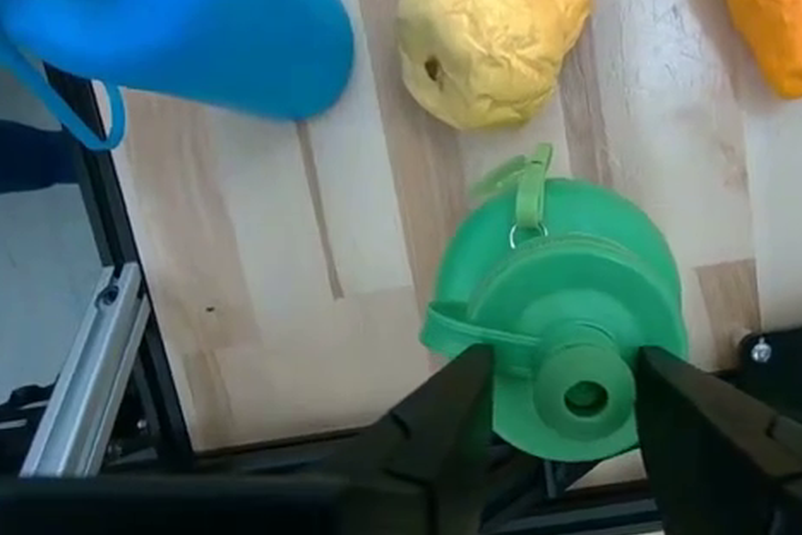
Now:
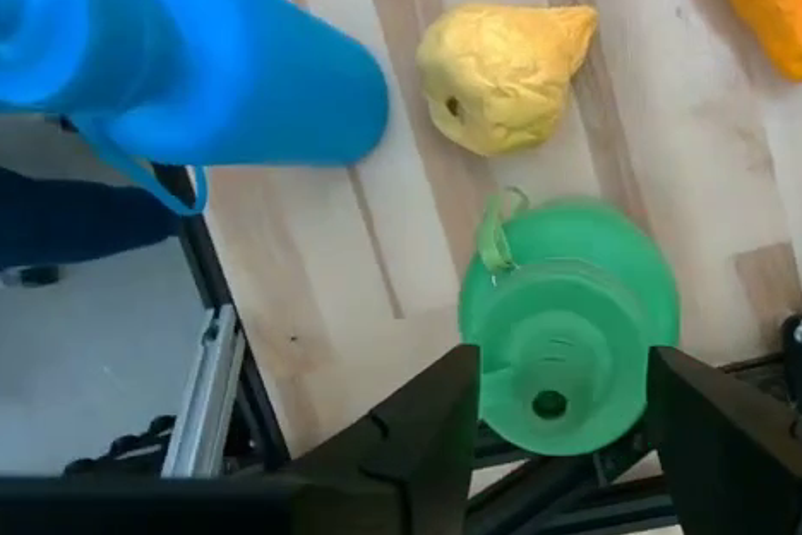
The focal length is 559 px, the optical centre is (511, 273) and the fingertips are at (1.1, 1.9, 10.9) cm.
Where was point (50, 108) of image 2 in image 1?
out of view
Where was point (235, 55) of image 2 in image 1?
out of view
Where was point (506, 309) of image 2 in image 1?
[526, 279]
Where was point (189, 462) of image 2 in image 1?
[66, 443]
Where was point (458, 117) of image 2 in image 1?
[437, 82]
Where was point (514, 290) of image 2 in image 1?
[540, 258]
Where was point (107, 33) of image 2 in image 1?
out of view
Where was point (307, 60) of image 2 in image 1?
out of view
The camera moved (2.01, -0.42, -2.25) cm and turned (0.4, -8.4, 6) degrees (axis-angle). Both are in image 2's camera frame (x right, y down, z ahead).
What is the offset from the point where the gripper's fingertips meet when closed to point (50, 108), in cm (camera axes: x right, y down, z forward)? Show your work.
Same point in image 1: out of view, so can't triangulate
Depth ≈ 14.6 cm
Right of the camera ≈ -12.2 cm
Down from the camera ≈ -4.4 cm
From the fingertips = (right, down, depth) − fingertips = (-12.2, -4.4, 14.6) − (1.1, 1.9, 10.9) = (-13.3, -6.3, 3.7) cm
Between the fingers? no
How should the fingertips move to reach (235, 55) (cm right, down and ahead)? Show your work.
Same point in image 1: out of view, so can't triangulate
Depth ≈ 17.7 cm
Right of the camera = (x − centre x) × depth ÷ focal length = (235 − 511) × 17.7 ÷ 559 = -8.7 cm
Down from the camera = (y − centre y) × depth ÷ focal length = (55 − 273) × 17.7 ÷ 559 = -6.9 cm
From the fingertips = (right, down, depth) − fingertips = (-8.7, -6.9, 17.7) − (1.1, 1.9, 10.9) = (-9.8, -8.8, 6.8) cm
Between the fingers? no
